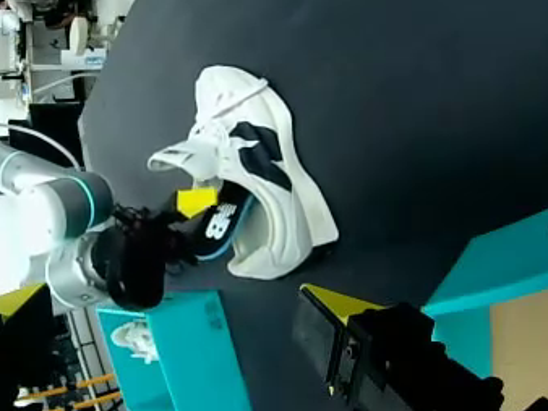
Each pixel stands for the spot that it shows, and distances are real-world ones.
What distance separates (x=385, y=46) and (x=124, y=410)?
3.620 metres

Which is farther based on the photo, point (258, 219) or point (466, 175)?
point (258, 219)

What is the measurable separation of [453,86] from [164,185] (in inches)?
21.94

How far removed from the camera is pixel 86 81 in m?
3.049

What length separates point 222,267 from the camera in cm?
56.5

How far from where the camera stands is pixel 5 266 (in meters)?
2.385

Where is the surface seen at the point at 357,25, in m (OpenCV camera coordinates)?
(0.099, -0.181, 0.318)

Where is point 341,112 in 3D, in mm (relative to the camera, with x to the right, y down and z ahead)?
(77, -97, 360)

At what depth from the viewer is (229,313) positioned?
0.573 metres

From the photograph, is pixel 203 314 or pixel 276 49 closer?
pixel 276 49

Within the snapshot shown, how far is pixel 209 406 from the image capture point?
1.688 feet

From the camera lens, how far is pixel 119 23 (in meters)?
2.428

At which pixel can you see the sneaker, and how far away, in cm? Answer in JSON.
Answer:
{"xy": [250, 185], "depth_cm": 35.4}

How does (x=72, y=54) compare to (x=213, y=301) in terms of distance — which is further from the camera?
(x=72, y=54)

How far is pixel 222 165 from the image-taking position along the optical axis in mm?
358

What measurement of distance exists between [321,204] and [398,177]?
0.322 ft

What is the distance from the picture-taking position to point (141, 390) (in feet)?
2.492

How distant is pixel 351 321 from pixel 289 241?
0.278 m
